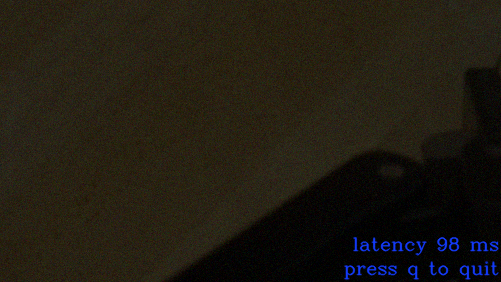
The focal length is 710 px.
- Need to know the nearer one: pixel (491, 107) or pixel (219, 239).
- pixel (491, 107)
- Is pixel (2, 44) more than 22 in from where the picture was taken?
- no
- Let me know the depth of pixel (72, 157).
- 16.3 in
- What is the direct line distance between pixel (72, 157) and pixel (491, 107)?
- 12.0 in
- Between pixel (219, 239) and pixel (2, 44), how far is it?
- 6.1 in
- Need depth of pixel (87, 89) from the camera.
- 15.9 in
